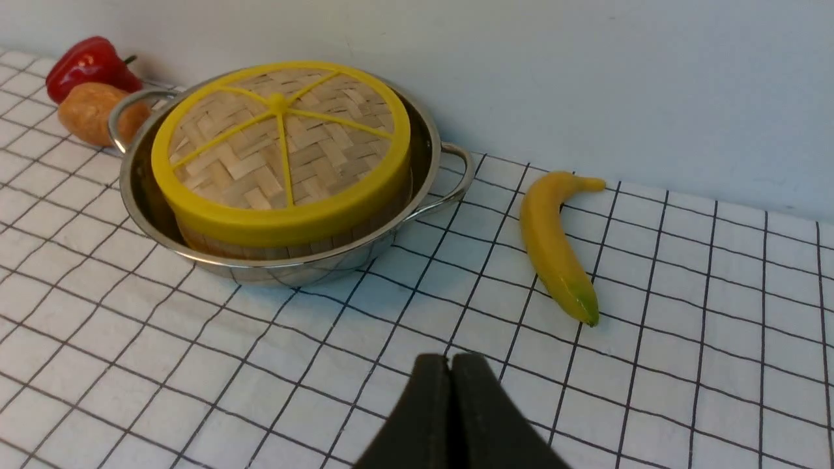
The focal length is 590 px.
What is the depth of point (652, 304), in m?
0.52
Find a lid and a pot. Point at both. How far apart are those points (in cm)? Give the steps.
Lid: pixel (279, 158), depth ≈ 48.1 cm
Pot: pixel (294, 272), depth ≈ 47.4 cm
Difference in the image plane ≈ 9.3 cm
Depth difference = 48.1 − 47.4 = 0.7 cm
Total distance = √(difference in the image plane² + depth difference²) = √(9.3² + 0.7²) = 9.3 cm
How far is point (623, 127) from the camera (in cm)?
58.3
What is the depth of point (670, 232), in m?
0.57
